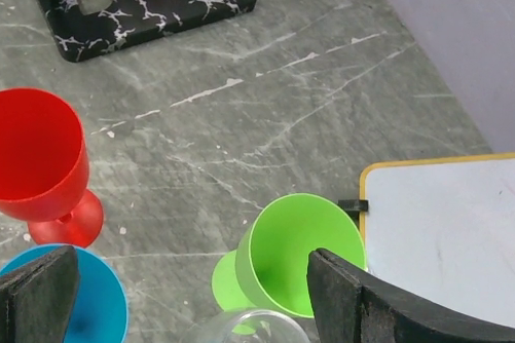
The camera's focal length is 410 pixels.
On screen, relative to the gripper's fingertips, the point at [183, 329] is lower.
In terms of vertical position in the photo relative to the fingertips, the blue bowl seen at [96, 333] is further down.
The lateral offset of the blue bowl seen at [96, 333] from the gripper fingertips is 81 mm left.
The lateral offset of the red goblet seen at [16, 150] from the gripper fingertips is 144 mm left.
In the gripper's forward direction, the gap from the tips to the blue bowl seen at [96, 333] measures 36 mm.
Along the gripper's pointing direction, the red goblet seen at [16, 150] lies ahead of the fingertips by 147 mm.
